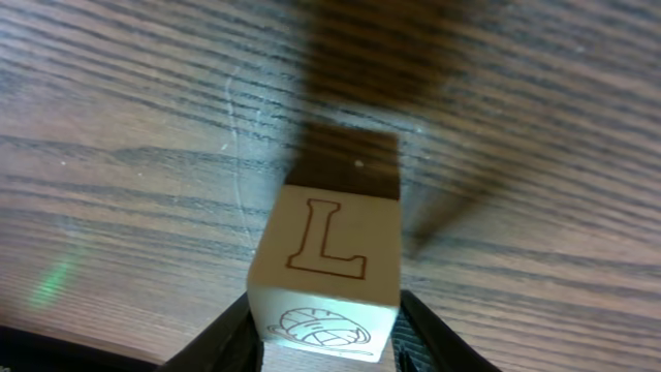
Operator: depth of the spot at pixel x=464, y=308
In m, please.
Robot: 0.113
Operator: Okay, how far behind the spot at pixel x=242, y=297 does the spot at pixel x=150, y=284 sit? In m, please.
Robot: 0.056
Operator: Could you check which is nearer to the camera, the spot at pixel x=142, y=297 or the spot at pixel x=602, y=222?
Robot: spot at pixel x=602, y=222
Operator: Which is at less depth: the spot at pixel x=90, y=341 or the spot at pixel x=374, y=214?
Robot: spot at pixel x=374, y=214
